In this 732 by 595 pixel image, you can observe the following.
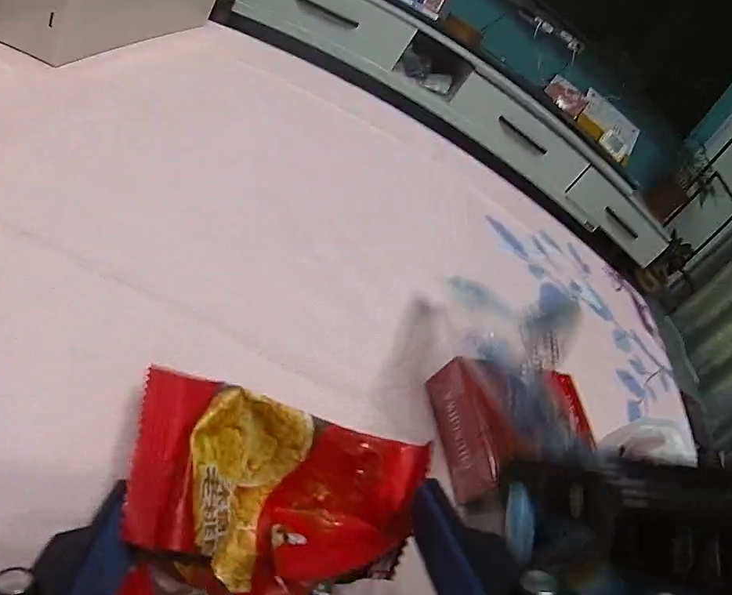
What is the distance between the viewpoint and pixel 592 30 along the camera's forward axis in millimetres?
1658

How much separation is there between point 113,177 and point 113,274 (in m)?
0.059

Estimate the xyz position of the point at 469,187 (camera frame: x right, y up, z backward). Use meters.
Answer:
(0.089, 0.093, -0.396)

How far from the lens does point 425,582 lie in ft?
0.481

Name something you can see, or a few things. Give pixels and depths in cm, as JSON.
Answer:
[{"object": "pink mat", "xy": [137, 191], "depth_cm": 19.1}, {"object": "red snack wrapper", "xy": [270, 489], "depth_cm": 10.5}]

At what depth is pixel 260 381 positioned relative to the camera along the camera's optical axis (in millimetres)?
163

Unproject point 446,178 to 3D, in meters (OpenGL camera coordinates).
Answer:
(0.067, 0.097, -0.381)

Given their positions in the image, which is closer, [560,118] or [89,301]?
[89,301]

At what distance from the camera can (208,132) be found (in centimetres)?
24.9

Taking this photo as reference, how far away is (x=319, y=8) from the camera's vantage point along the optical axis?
58.82 inches

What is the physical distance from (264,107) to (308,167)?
67 millimetres

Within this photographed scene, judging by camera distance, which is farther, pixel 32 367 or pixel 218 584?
pixel 32 367

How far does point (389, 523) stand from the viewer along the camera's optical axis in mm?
111

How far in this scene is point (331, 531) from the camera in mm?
105

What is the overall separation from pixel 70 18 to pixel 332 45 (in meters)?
1.571

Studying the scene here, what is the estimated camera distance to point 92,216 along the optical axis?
0.168 metres

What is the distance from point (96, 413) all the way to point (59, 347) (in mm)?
26

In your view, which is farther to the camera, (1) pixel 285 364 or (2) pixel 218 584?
(1) pixel 285 364
